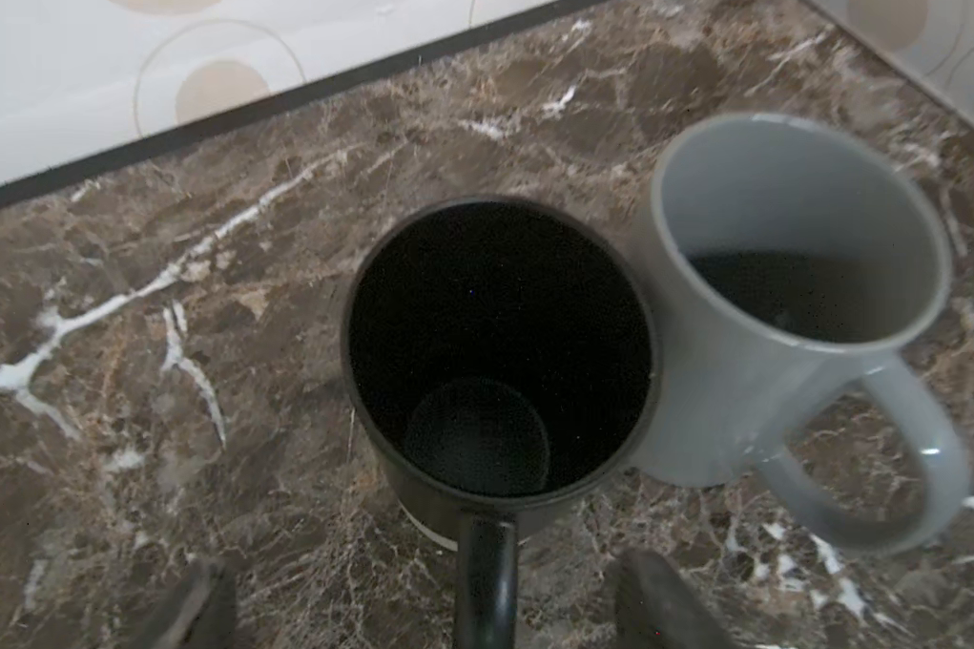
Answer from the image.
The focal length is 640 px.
True or false: from the camera, it is false that the black cylindrical mug at pixel (487, 260) is right of the grey mug at pixel (792, 243)?
True.

For the grey mug at pixel (792, 243) to stay on its side of the gripper but get farther away, must it move left or right in the camera's view?
Right.

